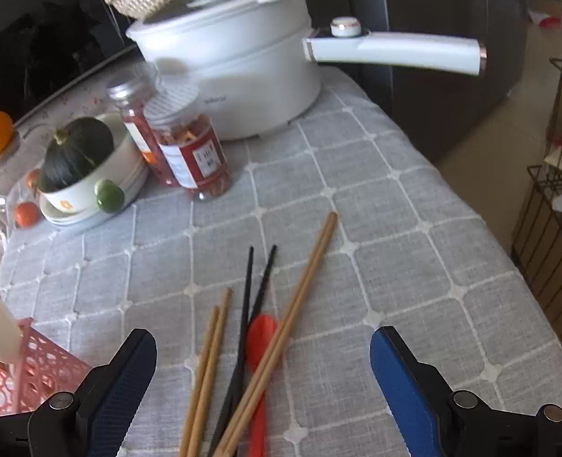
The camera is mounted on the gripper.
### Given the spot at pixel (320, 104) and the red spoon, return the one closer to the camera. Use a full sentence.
Of the spot at pixel (320, 104) and the red spoon, the shallower in depth is the red spoon.

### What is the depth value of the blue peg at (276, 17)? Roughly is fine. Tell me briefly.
I can't spot any blue peg.

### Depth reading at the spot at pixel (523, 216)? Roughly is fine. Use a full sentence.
From where the picture was taken, the spot at pixel (523, 216) is about 48 cm away.

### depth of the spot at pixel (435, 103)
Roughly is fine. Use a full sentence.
The picture puts the spot at pixel (435, 103) at a depth of 61 cm.

